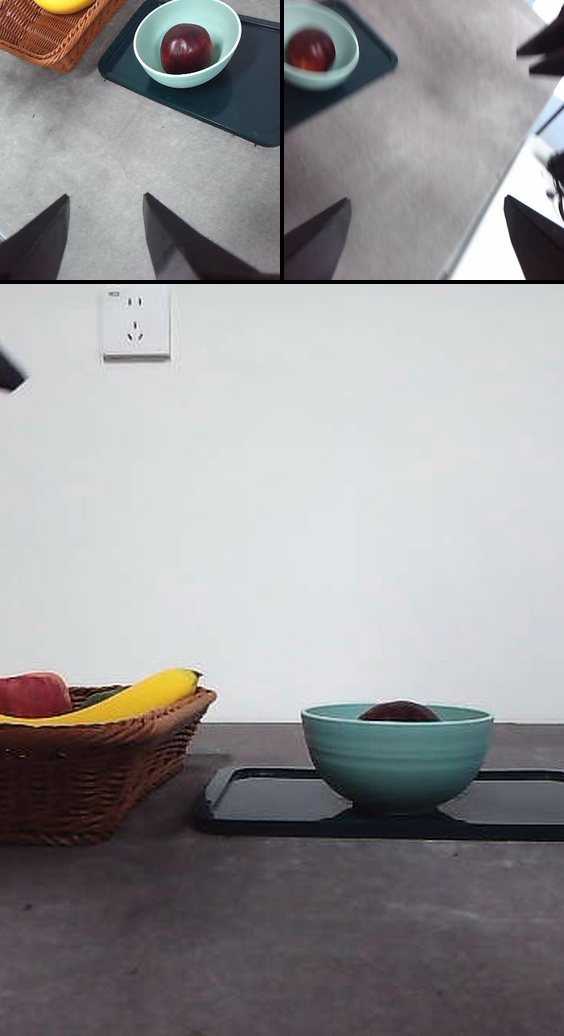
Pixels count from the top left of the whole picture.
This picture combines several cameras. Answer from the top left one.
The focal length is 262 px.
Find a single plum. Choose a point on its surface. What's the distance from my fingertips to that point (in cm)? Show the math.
Where the fingertips would meet: pixel (106, 202), depth ≈ 12.3 cm
Single plum: pixel (186, 48), depth ≈ 30.4 cm
Forward = object depth - fingertip depth = 30.4 - 12.3 = 18.1 cm
Right of the fingertips ≈ 9.3 cm
Down from the fingertips ≈ -13.5 cm
Distance = sqrt(forward^2 + right^2 + down^2) = sqrt(18.1^2 + 9.3^2 + (-13.5)^2) = 24.4 cm
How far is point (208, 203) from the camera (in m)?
0.280
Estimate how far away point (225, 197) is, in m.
0.277
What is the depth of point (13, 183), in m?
0.364
